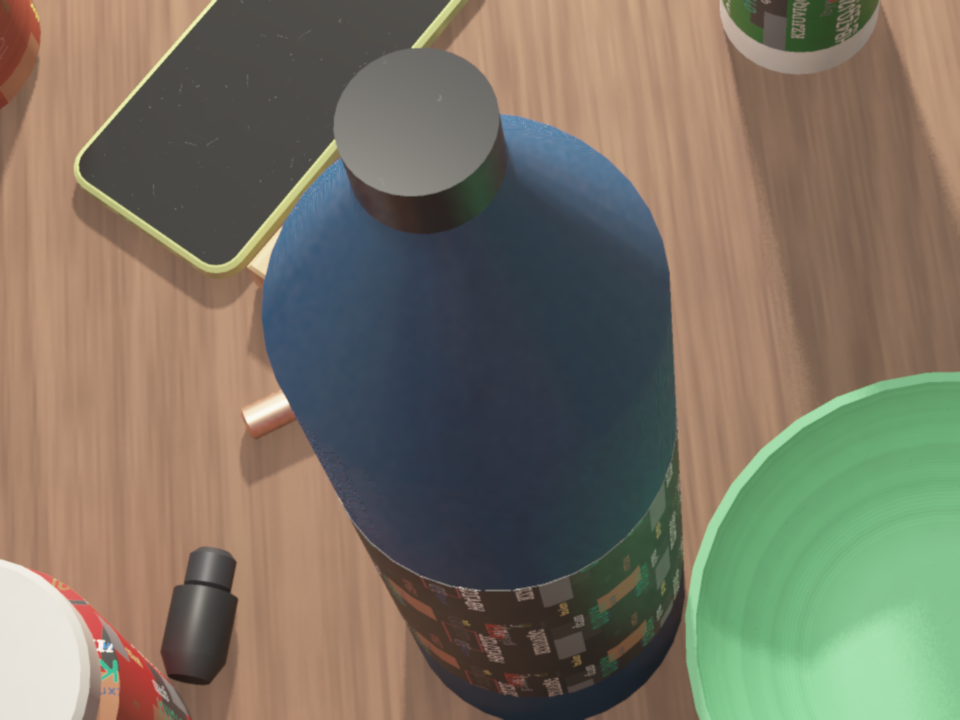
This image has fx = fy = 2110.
Straight-line distance, the plug at column 201, row 618 to the bottle at column 489, row 386, in cm? No need to be exact.
26 cm.
Depth estimate for the spot at column 668, row 560, please. In cm, please. No need to be exact.
57 cm.
The plug at column 201, row 618 — depth, in cm? No need to be exact.
65 cm.
The spot at column 905, row 660 vs the bottle at column 489, row 386: is the first one nearer the camera? Answer yes or no.
No.
Tell me whether the spot at column 2, row 662 is closer to the camera than the spot at column 399, row 111. Answer yes or no.
No.
